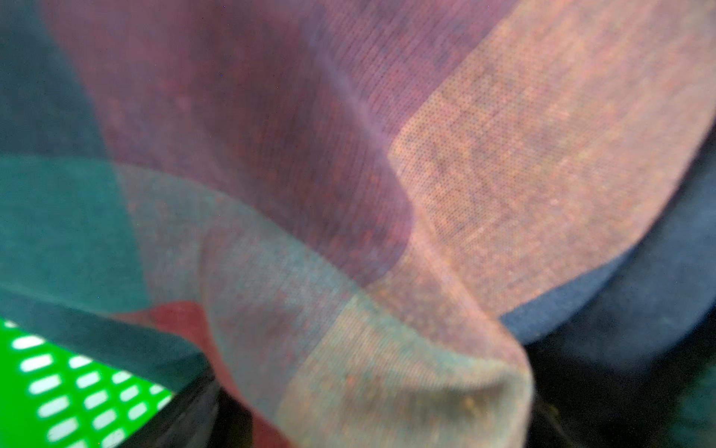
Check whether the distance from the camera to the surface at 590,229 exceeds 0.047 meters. yep
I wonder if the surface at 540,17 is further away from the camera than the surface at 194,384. nope
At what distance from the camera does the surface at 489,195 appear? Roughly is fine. approx. 0.06 meters
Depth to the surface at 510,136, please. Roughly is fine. approx. 0.06 meters
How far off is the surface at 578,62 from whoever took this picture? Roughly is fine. approx. 0.05 meters
